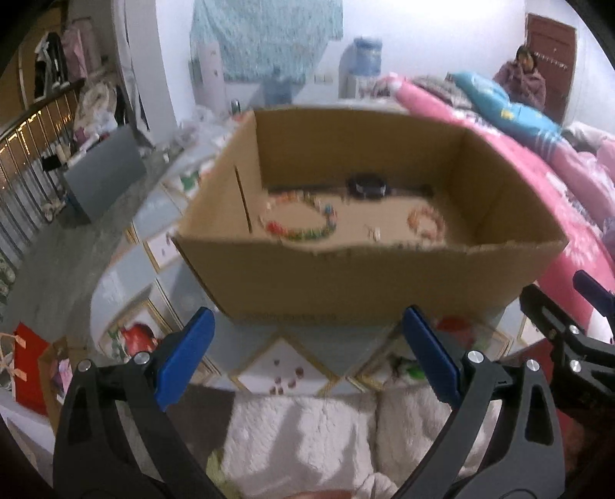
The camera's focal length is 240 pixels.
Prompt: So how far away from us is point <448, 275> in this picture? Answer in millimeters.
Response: 132

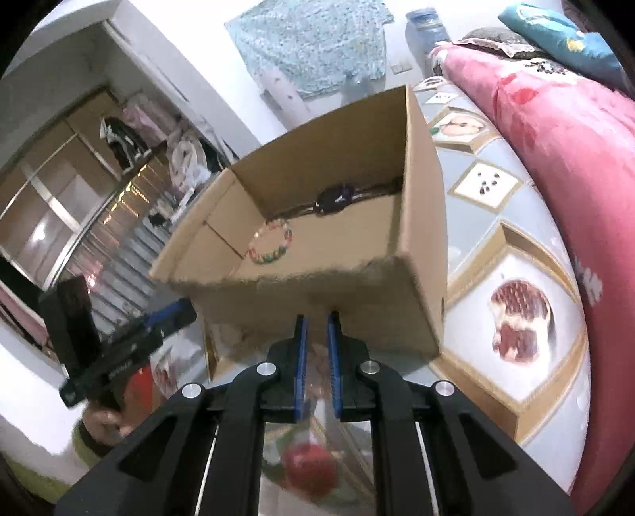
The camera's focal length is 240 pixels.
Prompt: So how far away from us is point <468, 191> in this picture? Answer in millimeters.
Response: 219

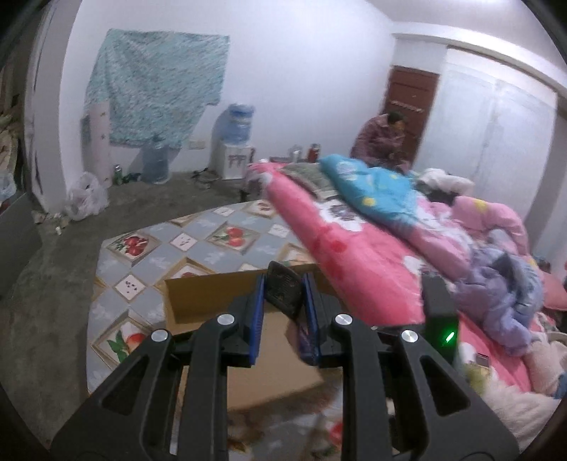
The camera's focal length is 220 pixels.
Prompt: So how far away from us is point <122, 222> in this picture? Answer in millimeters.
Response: 1257

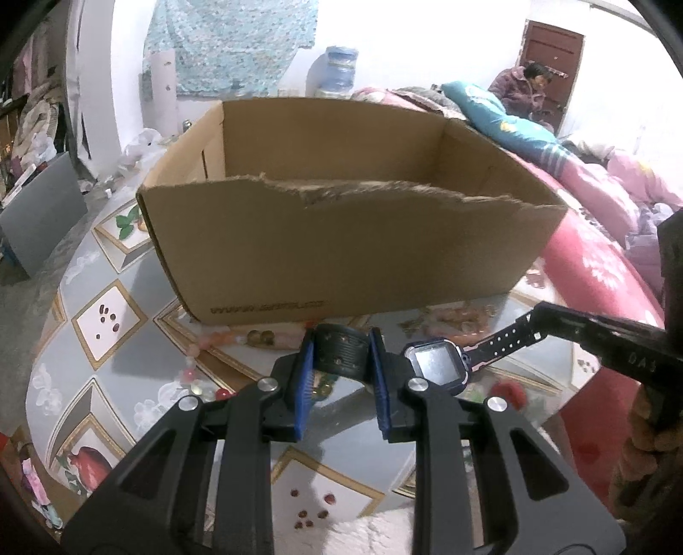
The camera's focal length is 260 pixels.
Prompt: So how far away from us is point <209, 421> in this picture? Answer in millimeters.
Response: 62

